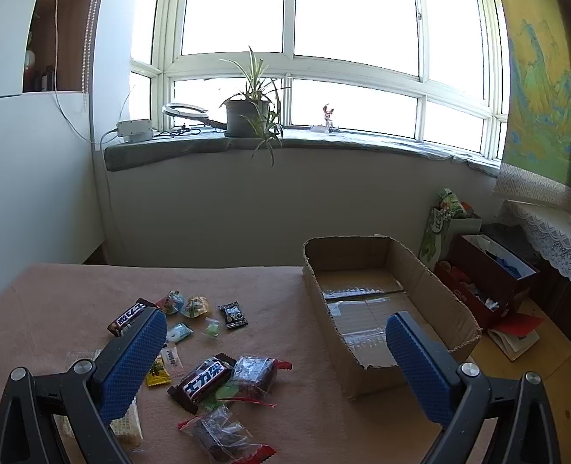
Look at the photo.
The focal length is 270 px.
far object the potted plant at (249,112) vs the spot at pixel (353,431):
potted plant at (249,112)
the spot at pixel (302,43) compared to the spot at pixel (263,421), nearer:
spot at pixel (263,421)
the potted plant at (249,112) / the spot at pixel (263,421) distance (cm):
73.3
